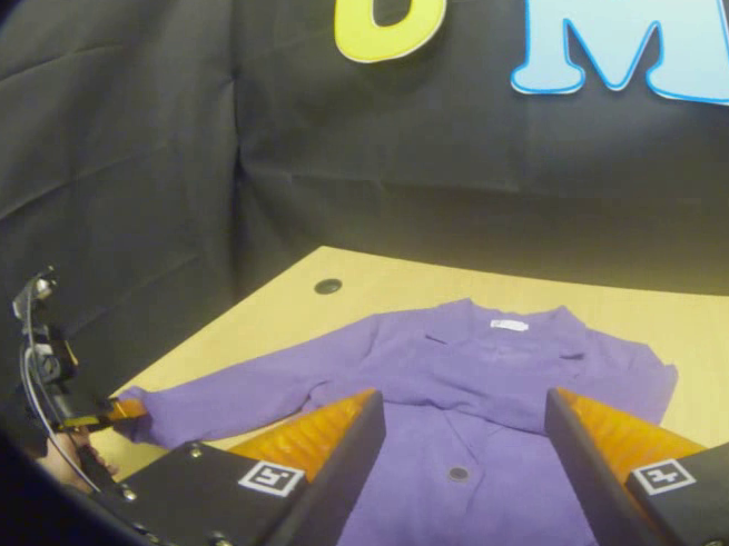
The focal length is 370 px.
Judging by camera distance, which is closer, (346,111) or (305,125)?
(346,111)

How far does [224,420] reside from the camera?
37.8 centimetres

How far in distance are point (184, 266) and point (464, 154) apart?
0.896 m

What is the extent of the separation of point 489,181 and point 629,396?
411mm

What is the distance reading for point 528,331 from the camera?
0.413m

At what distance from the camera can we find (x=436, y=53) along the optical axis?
47.7 centimetres

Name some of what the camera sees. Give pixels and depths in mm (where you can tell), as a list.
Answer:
- purple button-up garment (471, 447): 277 mm
- cabled stand (40, 359)

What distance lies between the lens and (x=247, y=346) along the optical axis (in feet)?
1.770

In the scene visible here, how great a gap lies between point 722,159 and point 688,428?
391mm

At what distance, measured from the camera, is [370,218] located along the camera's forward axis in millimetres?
730

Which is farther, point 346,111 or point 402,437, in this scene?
point 346,111

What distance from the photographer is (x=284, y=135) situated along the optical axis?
79.1 centimetres

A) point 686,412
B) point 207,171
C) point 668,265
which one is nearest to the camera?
point 686,412

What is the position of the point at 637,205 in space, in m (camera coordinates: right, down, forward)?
(0.372, -0.102, 0.381)

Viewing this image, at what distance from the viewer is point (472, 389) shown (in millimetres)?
334

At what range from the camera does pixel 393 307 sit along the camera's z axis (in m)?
0.561

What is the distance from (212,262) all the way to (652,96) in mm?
1106

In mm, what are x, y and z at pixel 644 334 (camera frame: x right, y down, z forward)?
(350, 104, 352)
